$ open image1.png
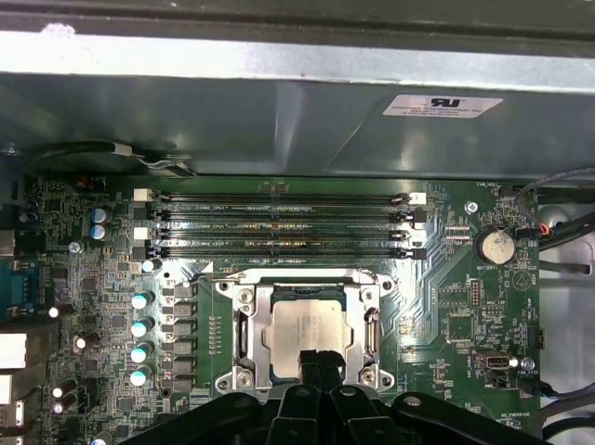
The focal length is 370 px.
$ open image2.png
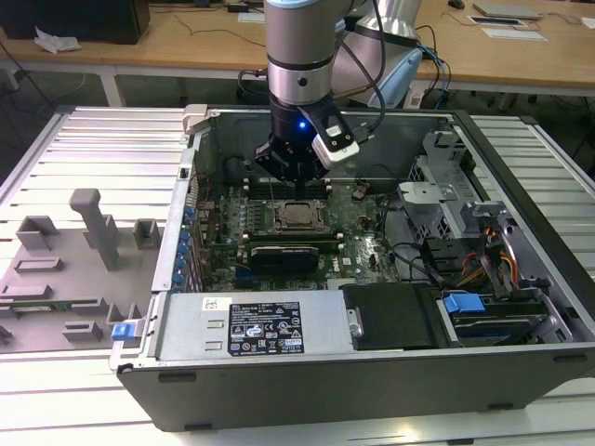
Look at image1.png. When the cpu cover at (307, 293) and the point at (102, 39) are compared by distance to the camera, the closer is the point at (102, 39).
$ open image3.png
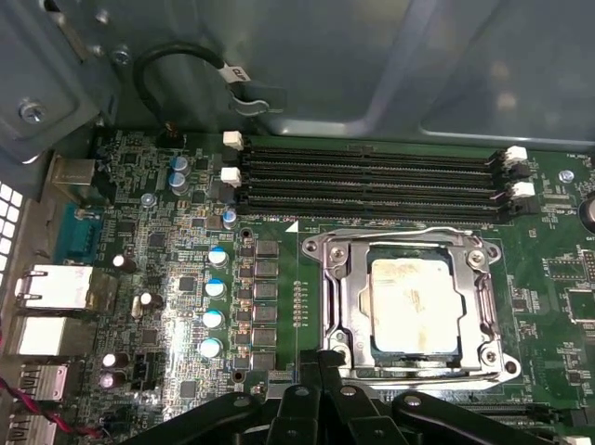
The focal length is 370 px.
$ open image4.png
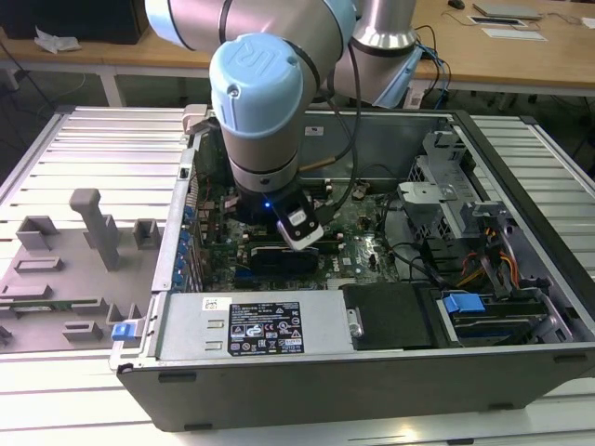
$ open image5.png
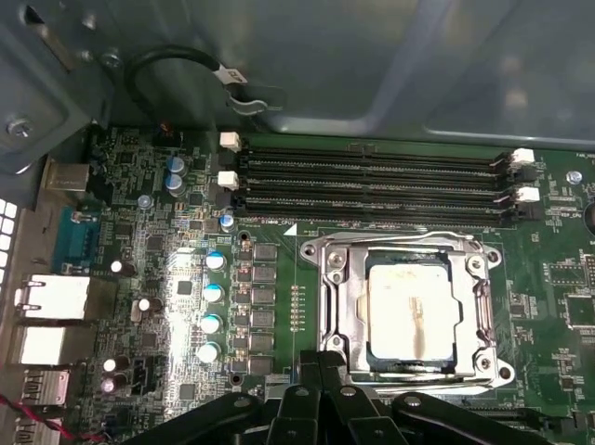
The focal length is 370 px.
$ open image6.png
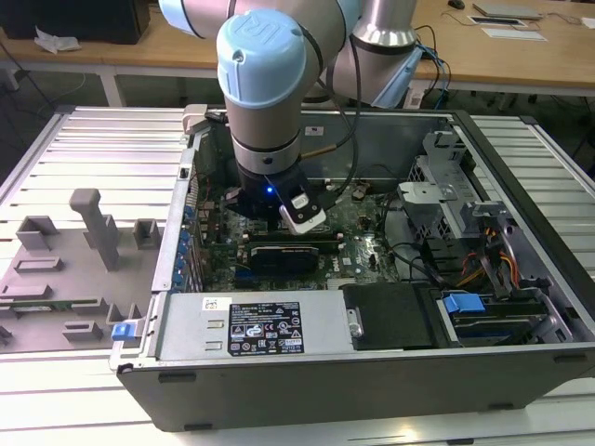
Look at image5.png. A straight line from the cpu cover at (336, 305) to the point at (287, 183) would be 6.6cm long.
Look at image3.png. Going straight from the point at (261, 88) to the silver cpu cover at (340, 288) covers 10.1cm.
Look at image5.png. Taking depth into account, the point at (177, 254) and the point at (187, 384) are 5.9cm apart.
